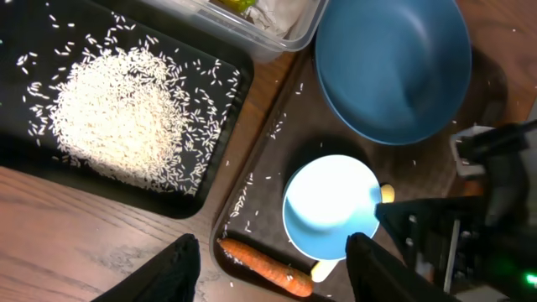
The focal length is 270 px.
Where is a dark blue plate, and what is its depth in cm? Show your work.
Position in the image: (394, 49)
Endpoints: (317, 72), (470, 72)
Apparent span = 470 - 317 = 153 px
True span ≈ 18.5 cm
Depth = focal length * true span / apparent span = 270 * 18.5 / 153 = 32.6 cm
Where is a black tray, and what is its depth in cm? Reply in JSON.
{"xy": [28, 34], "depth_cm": 27.0}
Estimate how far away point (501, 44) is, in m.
0.402
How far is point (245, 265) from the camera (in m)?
0.329
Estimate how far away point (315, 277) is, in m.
0.351
